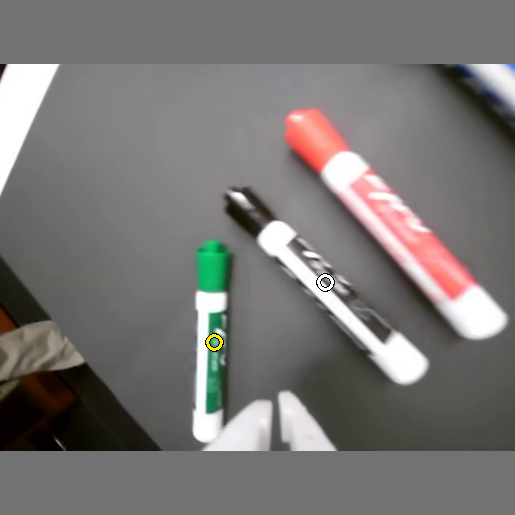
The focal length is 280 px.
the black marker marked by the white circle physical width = 2 cm.
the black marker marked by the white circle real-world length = 13 cm.
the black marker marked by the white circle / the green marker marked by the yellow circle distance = 8 cm.
